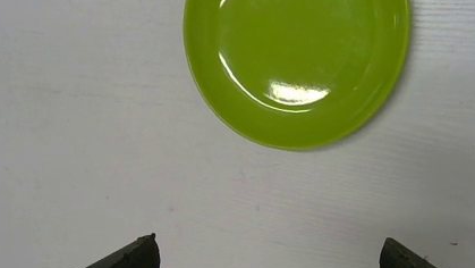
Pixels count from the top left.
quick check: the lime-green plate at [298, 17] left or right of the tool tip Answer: right
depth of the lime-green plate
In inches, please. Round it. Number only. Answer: 11
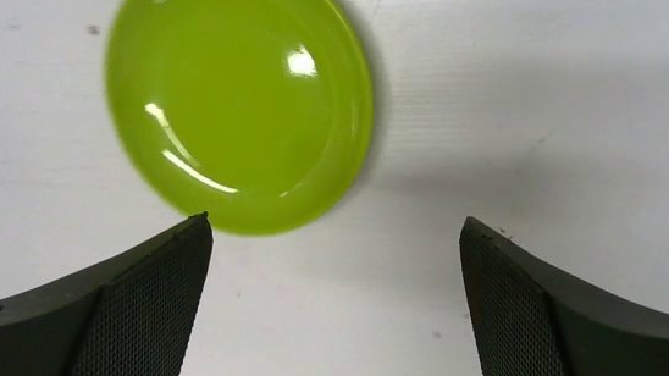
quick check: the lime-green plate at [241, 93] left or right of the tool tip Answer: left
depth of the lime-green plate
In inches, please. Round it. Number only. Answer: 10
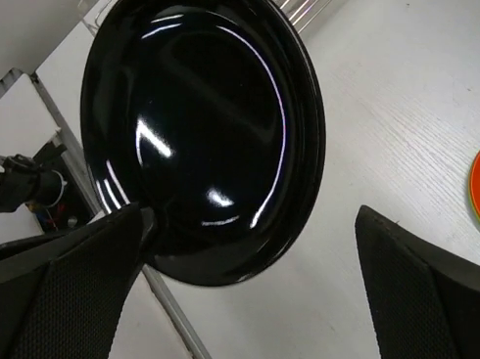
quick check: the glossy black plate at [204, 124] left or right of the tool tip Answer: left
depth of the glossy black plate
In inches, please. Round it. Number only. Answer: 8
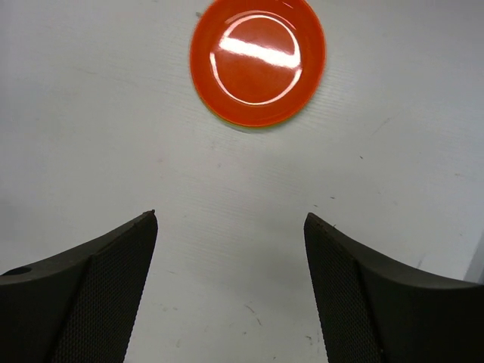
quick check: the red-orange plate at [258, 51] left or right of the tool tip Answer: right
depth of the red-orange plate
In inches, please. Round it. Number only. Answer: 13
